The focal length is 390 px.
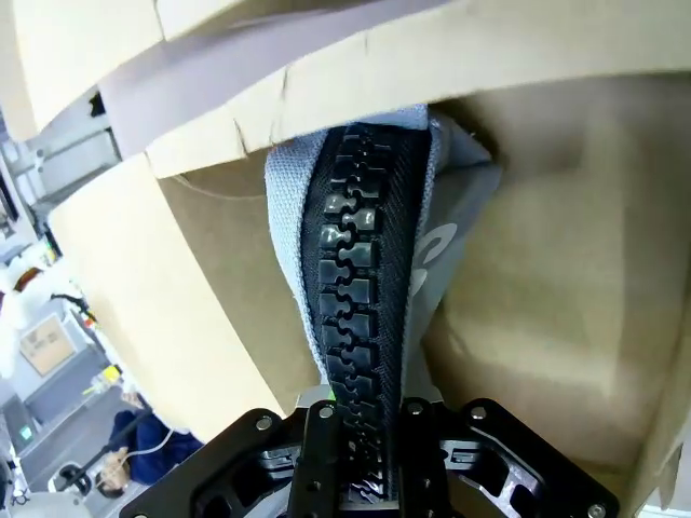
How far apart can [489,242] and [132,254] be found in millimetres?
175

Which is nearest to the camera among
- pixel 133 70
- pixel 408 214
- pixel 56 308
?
pixel 408 214

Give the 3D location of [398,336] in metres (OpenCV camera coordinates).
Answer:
(0.013, 0.016, 0.092)

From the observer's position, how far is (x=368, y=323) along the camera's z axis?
90 mm

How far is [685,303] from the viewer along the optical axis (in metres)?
0.127

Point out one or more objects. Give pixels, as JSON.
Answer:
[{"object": "grey zip pouch", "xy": [454, 239]}]

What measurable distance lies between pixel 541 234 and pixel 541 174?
28 mm

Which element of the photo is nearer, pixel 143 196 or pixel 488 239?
pixel 143 196

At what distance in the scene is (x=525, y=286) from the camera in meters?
0.176

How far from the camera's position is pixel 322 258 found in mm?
89

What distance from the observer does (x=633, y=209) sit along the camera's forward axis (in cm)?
12.6

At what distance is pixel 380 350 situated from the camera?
0.092 meters

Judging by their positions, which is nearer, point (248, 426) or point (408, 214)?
point (408, 214)

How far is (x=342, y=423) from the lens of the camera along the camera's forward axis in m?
0.104

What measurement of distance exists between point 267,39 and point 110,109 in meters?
0.233

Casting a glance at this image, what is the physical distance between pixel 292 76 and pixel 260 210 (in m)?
0.092

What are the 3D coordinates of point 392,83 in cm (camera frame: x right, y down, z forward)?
(1.0, -3.8, 7.5)

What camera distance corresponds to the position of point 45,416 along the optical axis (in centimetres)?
381.5
